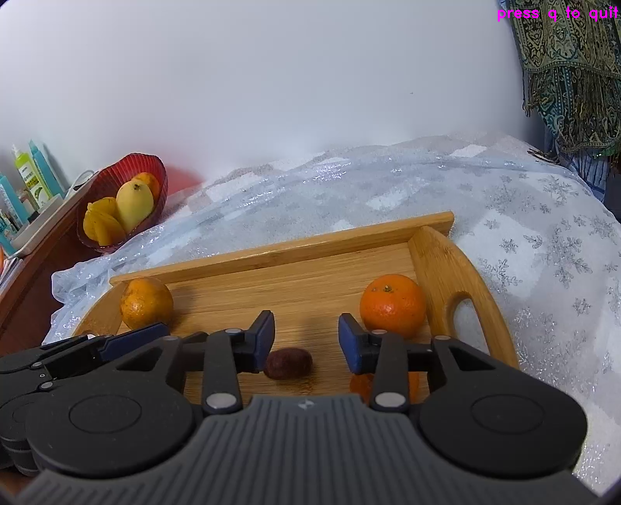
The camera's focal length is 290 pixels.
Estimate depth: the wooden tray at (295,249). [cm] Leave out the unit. 25.2
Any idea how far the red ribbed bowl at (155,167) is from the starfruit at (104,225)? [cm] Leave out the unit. 15.7
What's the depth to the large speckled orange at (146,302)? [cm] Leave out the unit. 21.5
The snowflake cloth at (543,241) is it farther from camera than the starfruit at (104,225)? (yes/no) No
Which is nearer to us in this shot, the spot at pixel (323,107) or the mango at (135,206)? mango at (135,206)
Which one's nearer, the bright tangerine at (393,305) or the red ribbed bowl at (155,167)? bright tangerine
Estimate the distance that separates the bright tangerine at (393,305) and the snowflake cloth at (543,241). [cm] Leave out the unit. 17.9
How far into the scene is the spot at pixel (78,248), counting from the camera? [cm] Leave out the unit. 46.0
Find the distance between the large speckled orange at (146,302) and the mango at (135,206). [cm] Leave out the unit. 28.0
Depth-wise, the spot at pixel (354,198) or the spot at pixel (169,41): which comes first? spot at pixel (354,198)
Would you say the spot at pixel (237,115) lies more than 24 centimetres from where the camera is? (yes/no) Yes
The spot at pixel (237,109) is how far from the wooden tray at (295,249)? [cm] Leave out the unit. 38.2
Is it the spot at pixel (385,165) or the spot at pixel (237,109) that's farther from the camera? spot at pixel (237,109)
